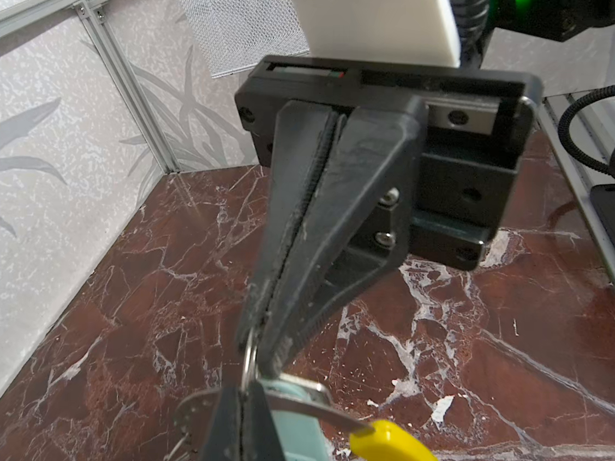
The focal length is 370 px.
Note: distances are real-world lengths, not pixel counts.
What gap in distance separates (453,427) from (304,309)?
29.6cm

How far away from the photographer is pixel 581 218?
471mm

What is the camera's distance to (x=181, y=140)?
0.82 metres

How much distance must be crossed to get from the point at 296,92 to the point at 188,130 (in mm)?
743

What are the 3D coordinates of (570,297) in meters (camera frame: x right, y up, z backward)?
(0.246, -0.056, -0.411)

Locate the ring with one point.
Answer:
[303,444]

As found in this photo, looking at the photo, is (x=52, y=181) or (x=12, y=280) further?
(x=52, y=181)

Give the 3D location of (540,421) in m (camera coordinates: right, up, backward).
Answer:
(0.180, -0.140, -0.345)

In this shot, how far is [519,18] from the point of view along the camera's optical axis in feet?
0.62

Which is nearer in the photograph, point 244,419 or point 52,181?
point 244,419

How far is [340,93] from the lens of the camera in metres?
0.13

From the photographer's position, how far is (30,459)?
403 millimetres

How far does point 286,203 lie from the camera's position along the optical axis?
0.387 feet

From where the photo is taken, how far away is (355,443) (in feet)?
0.35

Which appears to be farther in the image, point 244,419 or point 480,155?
point 480,155

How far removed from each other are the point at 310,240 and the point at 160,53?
73.4 cm

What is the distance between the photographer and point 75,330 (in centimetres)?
53.0

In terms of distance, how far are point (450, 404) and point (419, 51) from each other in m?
0.32
